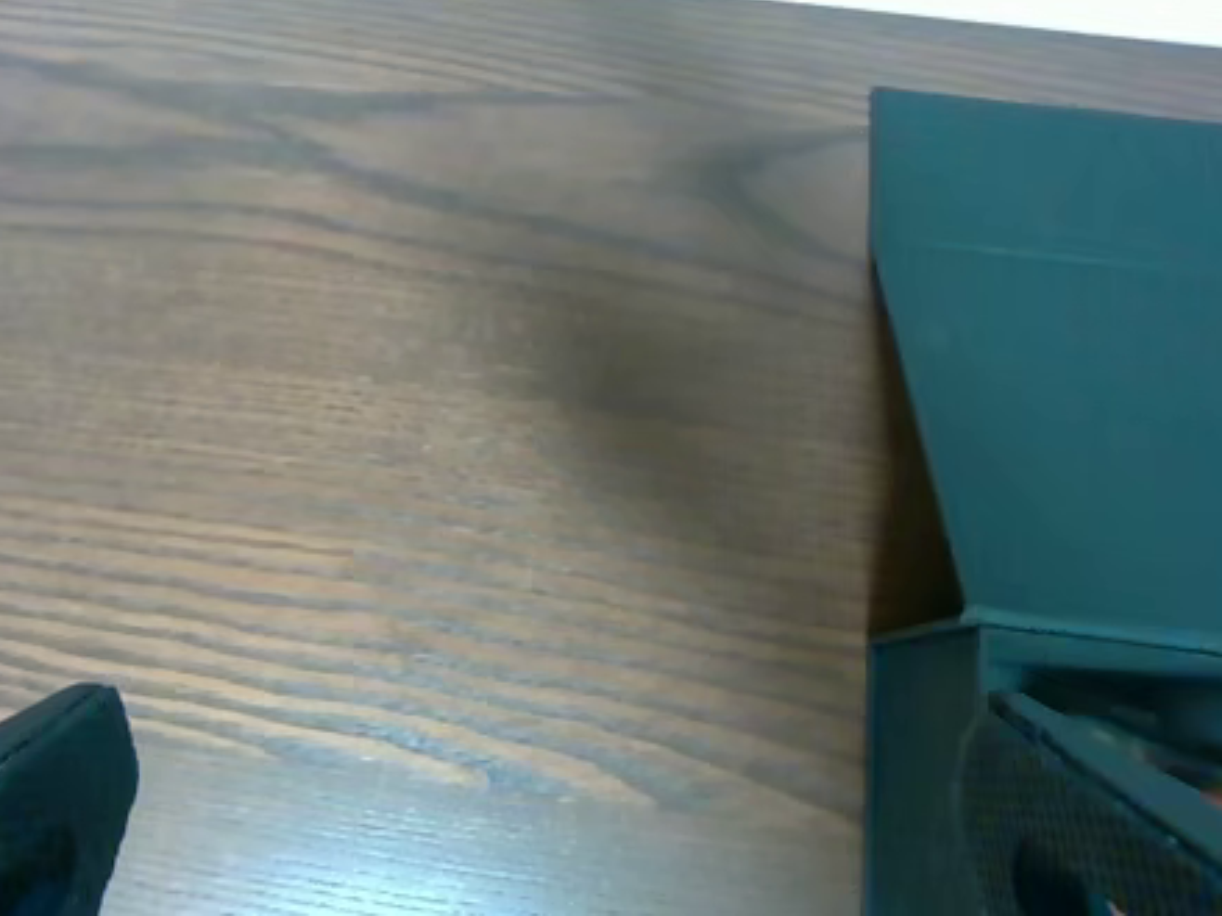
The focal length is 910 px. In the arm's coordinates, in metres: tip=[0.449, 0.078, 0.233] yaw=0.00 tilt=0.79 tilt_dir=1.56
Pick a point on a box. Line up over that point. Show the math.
Box: at (1164, 391)
Where the gripper would land: (523, 730)
Error right in the picture ≈ 0.230 m
Error up in the picture ≈ 0.118 m
Picture right, in the arm's axes = (cos(yaw), sin(yaw)) = (cos(0.00), sin(0.00)) = (1.000, 0.000)
Picture up, in the arm's axes = (-sin(yaw), cos(yaw)) = (0.000, 1.000)
Move = error right × picture right + error up × picture up = 0.230 × (1.000, 0.000) + 0.118 × (0.000, 1.000) = (0.230, 0.118) m
New position = tip + move = (0.449, 0.078) + (0.230, 0.118) = (0.679, 0.196) m
Length of the move = √(0.230² + 0.118²) = 0.259 m
Lined up already (within 0.02 m)? 0.259 ≥ 0.02, so no
